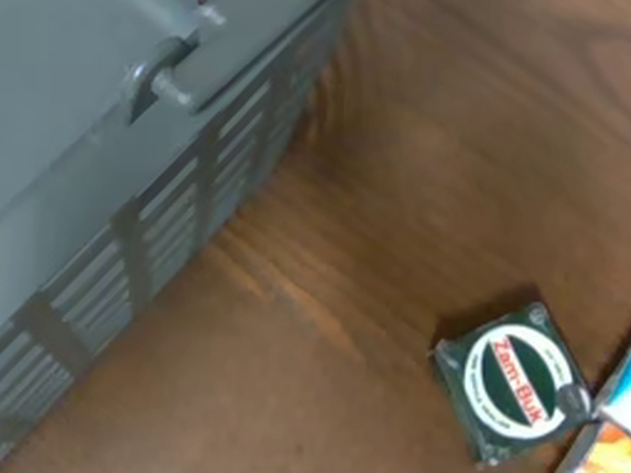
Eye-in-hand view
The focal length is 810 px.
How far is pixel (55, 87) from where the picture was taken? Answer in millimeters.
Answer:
Approx. 431 mm.
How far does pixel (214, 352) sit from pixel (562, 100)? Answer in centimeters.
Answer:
Approx. 26 cm.
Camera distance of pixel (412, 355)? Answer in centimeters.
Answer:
Approx. 43 cm.
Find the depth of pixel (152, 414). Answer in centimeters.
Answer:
Approx. 40 cm.
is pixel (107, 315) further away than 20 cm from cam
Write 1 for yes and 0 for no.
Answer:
1
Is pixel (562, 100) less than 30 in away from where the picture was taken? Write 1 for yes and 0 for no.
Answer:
1
